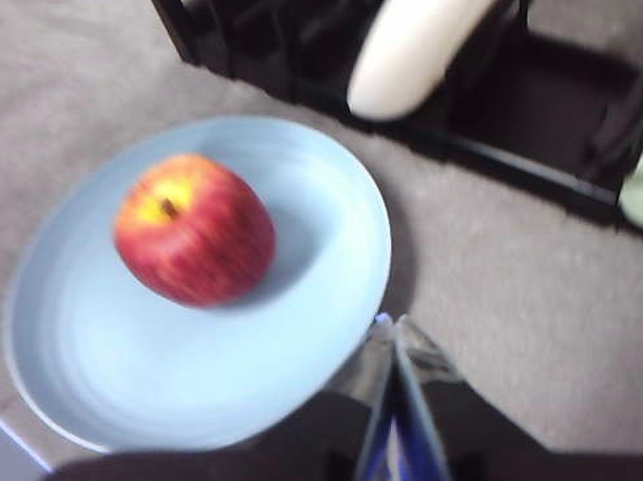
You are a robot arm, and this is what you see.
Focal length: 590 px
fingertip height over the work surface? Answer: 6.0 inches
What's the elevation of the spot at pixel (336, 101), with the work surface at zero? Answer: 0.7 inches
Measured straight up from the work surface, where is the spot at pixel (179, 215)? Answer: 2.6 inches
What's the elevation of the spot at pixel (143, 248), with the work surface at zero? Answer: 2.5 inches
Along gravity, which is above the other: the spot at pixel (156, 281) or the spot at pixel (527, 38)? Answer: the spot at pixel (156, 281)
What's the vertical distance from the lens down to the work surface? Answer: 10.9 inches
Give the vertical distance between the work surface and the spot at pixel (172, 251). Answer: 2.5 inches
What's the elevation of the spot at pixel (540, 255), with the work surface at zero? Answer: 0.0 inches
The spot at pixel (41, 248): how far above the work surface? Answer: 0.7 inches
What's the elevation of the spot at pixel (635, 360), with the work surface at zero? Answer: 0.0 inches
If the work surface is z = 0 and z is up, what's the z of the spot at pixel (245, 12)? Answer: 1.3 inches
